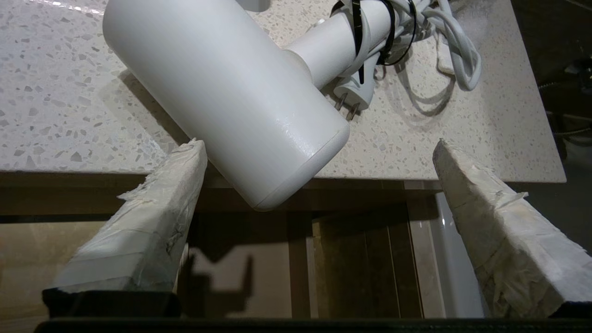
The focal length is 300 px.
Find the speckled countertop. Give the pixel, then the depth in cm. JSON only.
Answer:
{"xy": [70, 93], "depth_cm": 16.4}

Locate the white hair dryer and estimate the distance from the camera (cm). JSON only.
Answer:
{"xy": [222, 93], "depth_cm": 13.4}

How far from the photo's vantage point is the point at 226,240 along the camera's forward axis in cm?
74.9

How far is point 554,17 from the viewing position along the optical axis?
462 mm

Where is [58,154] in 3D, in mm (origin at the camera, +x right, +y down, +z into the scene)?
(-124, -7, 155)

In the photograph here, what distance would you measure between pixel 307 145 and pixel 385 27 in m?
0.129

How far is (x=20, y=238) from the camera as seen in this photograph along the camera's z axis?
79.2 centimetres

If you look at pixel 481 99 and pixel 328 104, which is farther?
pixel 481 99

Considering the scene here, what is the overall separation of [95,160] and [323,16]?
202 millimetres

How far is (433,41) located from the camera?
11.52 inches

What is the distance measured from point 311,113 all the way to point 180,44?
6.6cm

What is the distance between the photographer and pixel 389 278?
1.901 feet

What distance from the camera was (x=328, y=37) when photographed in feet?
0.594

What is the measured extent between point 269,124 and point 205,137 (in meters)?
0.034

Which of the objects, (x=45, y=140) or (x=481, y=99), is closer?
(x=45, y=140)

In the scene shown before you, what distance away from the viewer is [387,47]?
0.226 m

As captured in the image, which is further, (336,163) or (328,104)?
(336,163)

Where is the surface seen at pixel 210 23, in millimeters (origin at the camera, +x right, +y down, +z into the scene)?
(-38, -64, 132)

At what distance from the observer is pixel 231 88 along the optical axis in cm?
13.4
